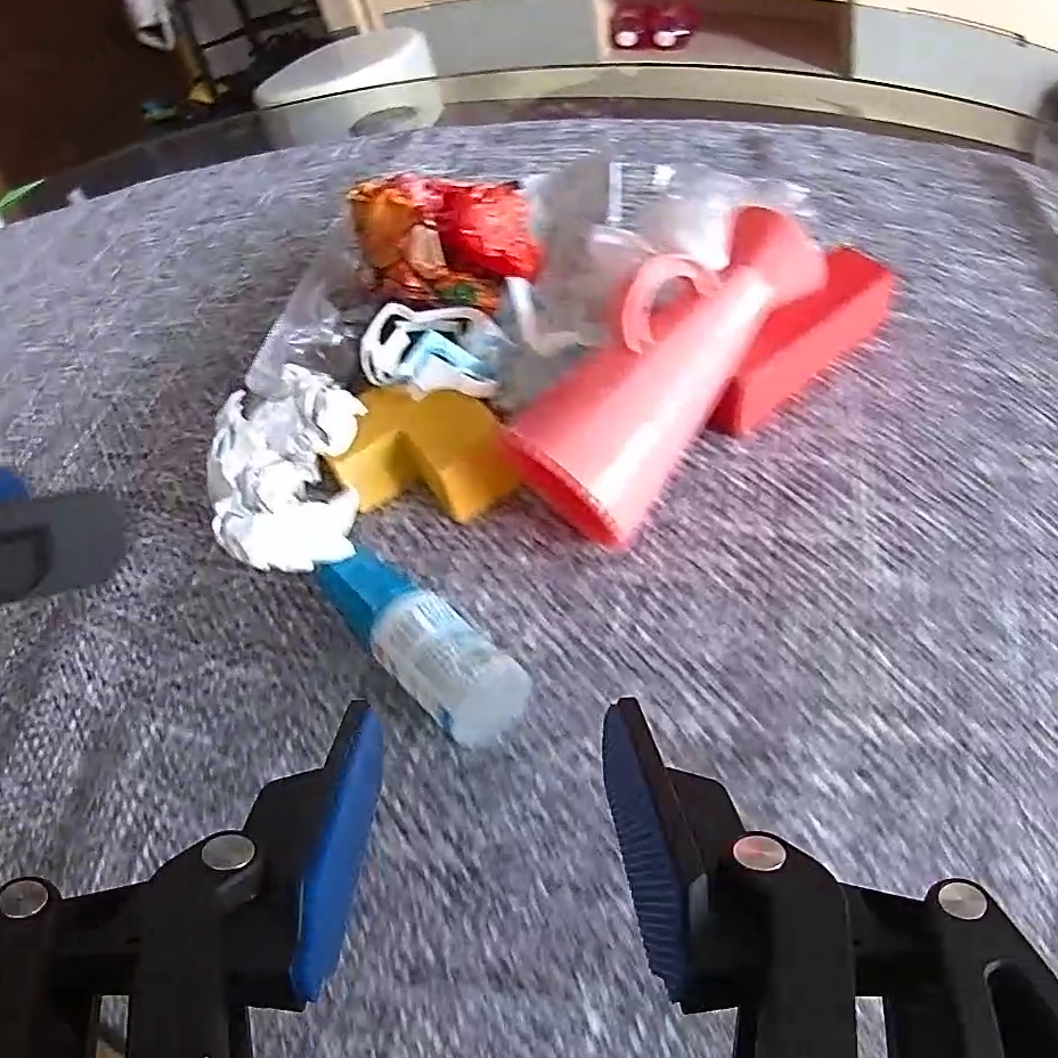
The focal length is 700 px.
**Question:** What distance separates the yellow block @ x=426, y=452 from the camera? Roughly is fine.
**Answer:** 17 cm.

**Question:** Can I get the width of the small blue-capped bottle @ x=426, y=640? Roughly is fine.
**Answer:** 2 cm.

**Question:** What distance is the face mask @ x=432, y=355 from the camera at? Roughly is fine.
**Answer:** 16 cm.

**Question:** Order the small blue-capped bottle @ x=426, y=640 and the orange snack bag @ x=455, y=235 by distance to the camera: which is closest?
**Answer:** The small blue-capped bottle.

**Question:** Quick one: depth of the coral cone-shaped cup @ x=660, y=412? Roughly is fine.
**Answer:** 14 cm.

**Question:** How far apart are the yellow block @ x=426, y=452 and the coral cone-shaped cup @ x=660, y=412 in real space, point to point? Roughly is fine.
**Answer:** 6 cm.

